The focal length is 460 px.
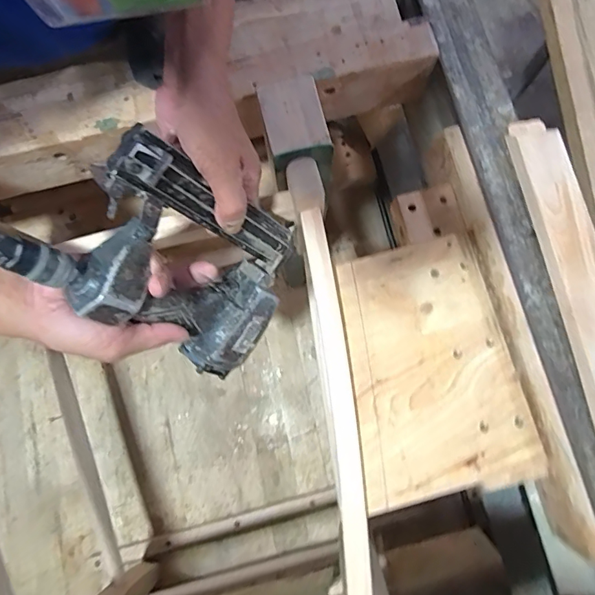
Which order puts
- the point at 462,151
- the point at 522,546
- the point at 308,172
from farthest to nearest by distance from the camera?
1. the point at 522,546
2. the point at 462,151
3. the point at 308,172

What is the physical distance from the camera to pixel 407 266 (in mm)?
483

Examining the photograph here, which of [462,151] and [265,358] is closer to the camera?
[462,151]

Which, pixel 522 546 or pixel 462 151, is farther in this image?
pixel 522 546

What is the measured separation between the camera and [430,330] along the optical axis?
0.474 metres

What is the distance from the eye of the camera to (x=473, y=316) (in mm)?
476

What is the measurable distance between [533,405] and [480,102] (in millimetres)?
314

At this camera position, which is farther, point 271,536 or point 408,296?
point 271,536

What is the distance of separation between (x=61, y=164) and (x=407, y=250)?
0.396 meters

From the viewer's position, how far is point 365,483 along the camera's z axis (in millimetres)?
453

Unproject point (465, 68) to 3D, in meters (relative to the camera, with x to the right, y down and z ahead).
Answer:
(0.182, -0.247, 0.466)

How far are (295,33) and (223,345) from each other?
0.339 metres

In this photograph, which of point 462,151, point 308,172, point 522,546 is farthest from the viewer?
point 522,546

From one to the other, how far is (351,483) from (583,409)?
0.223 metres

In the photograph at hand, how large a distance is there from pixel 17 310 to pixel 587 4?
0.720m

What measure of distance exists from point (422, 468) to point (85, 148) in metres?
0.476

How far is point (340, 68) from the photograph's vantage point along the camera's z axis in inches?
18.12

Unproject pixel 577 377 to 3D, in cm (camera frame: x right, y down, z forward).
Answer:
(25.7, 7.1, 42.7)

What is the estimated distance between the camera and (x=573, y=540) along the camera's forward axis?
1.523 ft

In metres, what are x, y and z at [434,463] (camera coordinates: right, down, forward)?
(0.132, 0.157, 0.458)

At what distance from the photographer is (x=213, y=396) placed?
2.860ft

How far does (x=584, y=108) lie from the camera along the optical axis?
1.704 ft

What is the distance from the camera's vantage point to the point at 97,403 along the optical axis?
2.850ft
